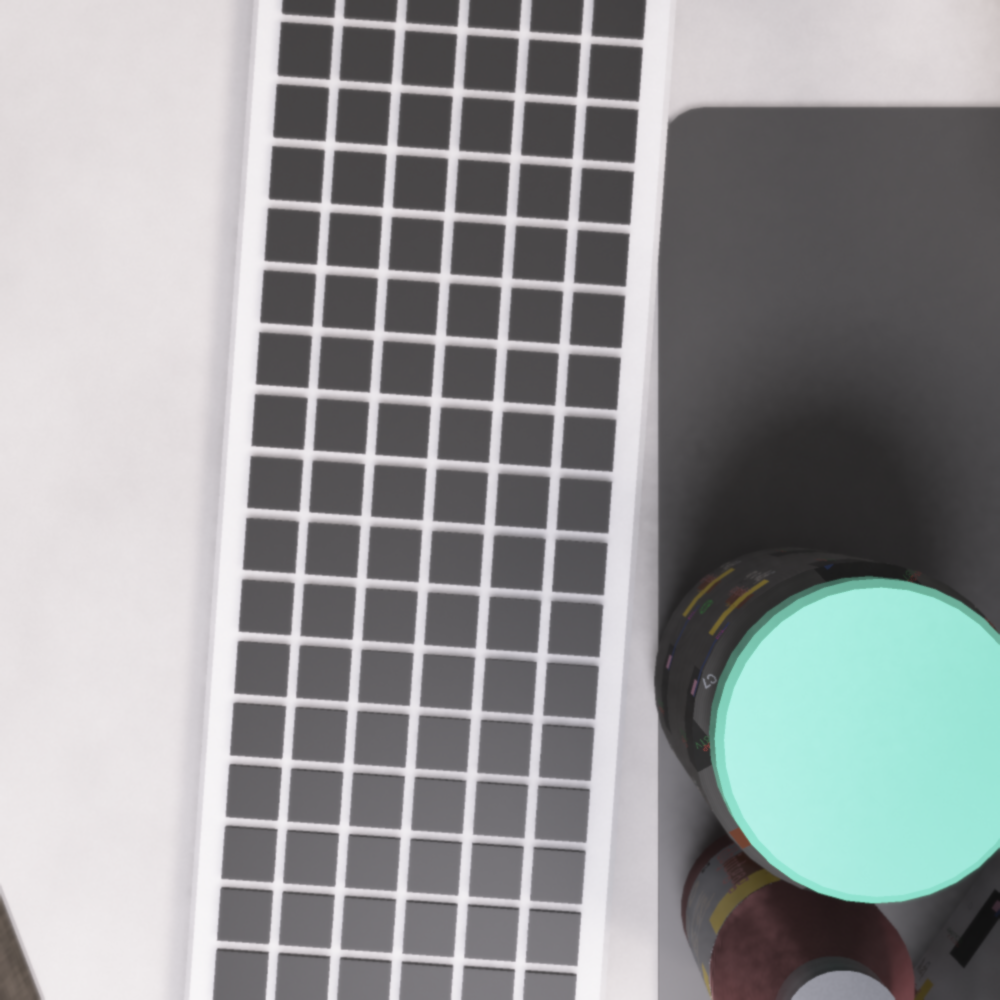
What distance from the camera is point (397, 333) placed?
1.744ft

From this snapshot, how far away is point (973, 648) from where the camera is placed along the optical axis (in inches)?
16.15

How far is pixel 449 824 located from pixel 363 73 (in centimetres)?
23.1

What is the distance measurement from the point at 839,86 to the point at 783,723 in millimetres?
231

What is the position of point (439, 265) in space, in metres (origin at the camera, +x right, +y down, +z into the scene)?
(-0.019, -0.072, 0.528)

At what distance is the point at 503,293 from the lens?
0.531 metres

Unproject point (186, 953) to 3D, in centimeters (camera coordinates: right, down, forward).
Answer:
(-9.9, 14.4, 54.7)

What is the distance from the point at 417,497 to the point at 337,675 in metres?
0.060

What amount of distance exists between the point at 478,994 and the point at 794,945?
126 mm

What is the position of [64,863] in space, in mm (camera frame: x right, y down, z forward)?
(-138, 115, 547)

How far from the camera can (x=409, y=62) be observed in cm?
52.8

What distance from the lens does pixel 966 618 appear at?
0.410 meters

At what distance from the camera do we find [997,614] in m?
0.544

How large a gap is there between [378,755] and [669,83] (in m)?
0.225

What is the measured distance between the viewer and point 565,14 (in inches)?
20.78

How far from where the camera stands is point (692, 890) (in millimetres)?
527

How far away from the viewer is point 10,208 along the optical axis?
1.789ft

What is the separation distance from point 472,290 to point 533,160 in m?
0.045
